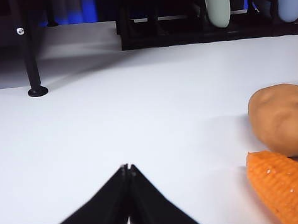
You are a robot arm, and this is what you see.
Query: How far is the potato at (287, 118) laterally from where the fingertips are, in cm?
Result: 13.6 centimeters to the right
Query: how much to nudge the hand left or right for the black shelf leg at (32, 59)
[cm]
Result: 12.9 centimeters to the left
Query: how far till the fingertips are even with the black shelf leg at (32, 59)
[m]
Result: 0.273 meters
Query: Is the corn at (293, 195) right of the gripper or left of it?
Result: right
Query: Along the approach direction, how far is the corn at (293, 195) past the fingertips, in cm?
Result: 4.8 centimeters
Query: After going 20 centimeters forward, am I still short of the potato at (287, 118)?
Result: no
